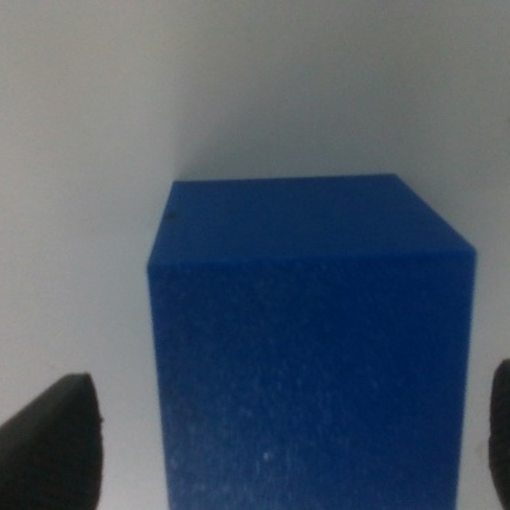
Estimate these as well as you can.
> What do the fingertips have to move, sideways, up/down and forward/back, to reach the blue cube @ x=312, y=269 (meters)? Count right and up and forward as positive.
[0.00, 0.03, 0.00]
